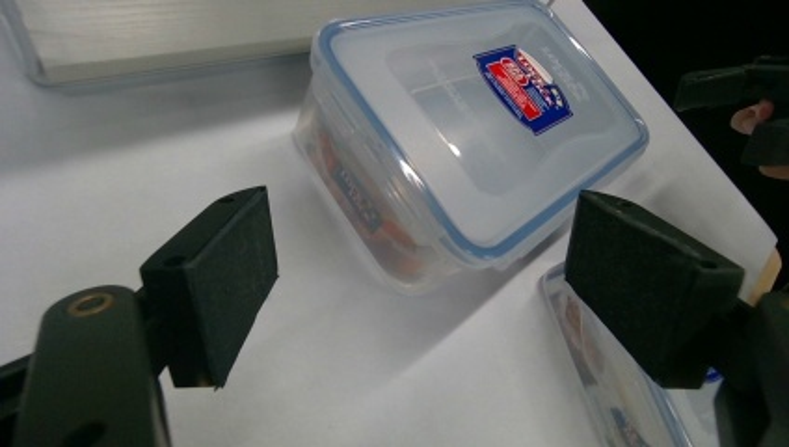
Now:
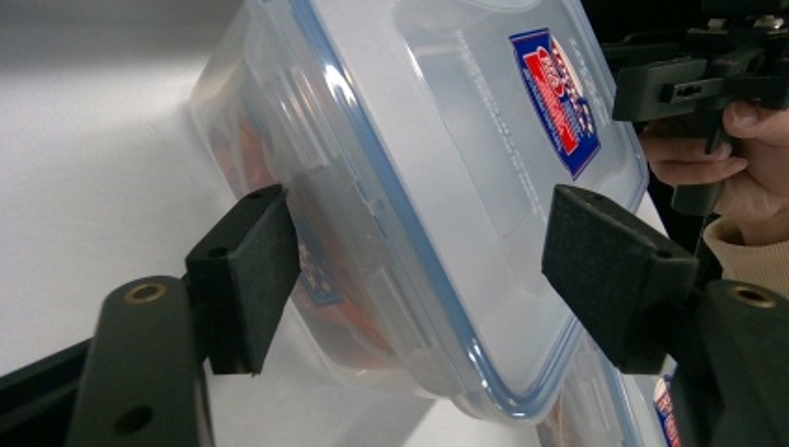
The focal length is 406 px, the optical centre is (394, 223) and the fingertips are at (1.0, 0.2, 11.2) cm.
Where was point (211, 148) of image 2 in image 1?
[307, 154]
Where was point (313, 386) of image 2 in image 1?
[381, 293]
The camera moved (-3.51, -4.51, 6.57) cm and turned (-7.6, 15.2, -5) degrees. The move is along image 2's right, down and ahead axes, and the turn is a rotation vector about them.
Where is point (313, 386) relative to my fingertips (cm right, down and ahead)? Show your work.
Same point in image 1: (381, 293)
Lens distortion: small
Corrected for the turn = (381, 293) rotated by (7.6, -15.2, 5) degrees = (267, 234)
Disparity in y = 234 - 386 = -152 px
Pixels from centre = 234 - 223 = 11 px
Depth = (focal length * move down - pixels from centre * move ahead) / disparity = (406 * (-4.51) - 11 * 6.57) / (-152) = (-1831.06 - 72.27) / (-152) = -1903.33 / (-152) = 12.5 cm
Right of the camera = (x - centre x) * depth / focal length = (313 - 394) * 12.5 / 406 = -2.5 cm
Down from the camera = (y - centre y) * depth / focal length = (386 - 223) * 12.5 / 406 = 5.0 cm
From the fingertips = (right, down, depth) - fingertips = (-2.5, 5.0, 12.5) - (1.0, 0.2, 11.2) = (-3.5, 4.8, 1.3) cm
Would the fingertips close on that exact spot? no
